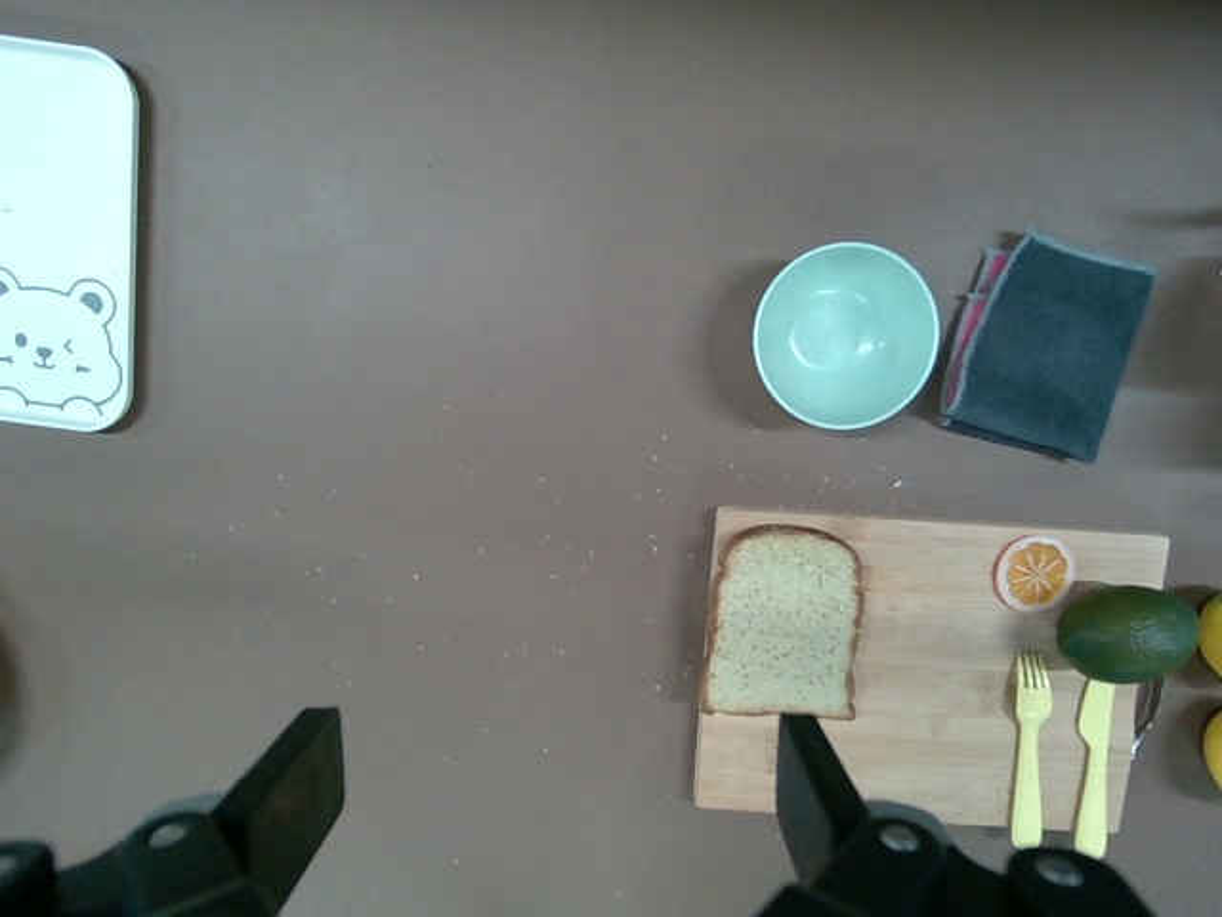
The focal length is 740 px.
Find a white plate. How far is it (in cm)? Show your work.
Location: (69, 123)
Endpoints: (68, 46), (68, 428)
Apparent size = 428 - 46 = 382 px
Real size ≈ 26.8 cm
Depth = focal length · real size / apparent size = 740 · 26.8 / 382 = 51.9 cm
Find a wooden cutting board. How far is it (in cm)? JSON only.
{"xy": [930, 740], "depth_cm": 55.5}
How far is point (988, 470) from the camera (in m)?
0.538
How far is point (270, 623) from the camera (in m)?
0.573
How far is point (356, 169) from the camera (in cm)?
51.9
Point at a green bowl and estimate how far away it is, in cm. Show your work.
Location: (846, 319)
Endpoints: (753, 336), (938, 336)
Apparent size = 938 - 753 = 185 px
Real size ≈ 11.8 cm
Depth = focal length · real size / apparent size = 740 · 11.8 / 185 = 47.2 cm
